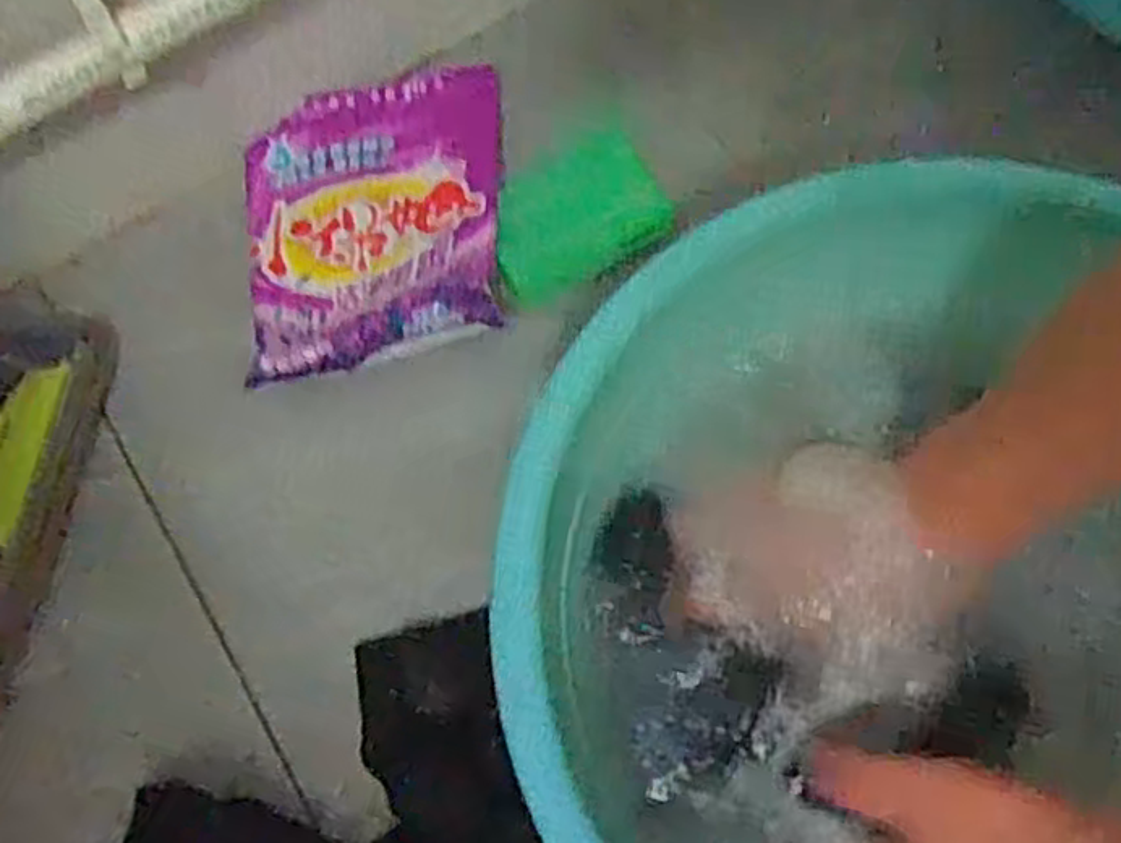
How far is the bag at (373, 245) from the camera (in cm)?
62.4
